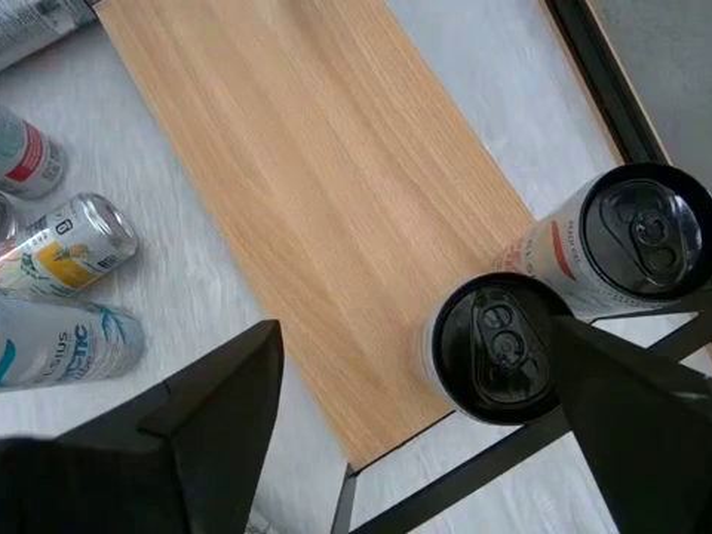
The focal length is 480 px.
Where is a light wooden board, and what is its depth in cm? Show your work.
Position in the image: (328, 193)
Edges: (227, 237), (456, 107)
Size in the image = √((456 - 227)² + (237 - 107)²) = 263 px
Physical size ≈ 19.1 cm
Depth = focal length · physical size / size in the image = 480 · 19.1 / 263 = 34.9 cm
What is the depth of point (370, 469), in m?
0.351
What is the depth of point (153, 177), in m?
0.397
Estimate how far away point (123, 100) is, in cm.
41.0
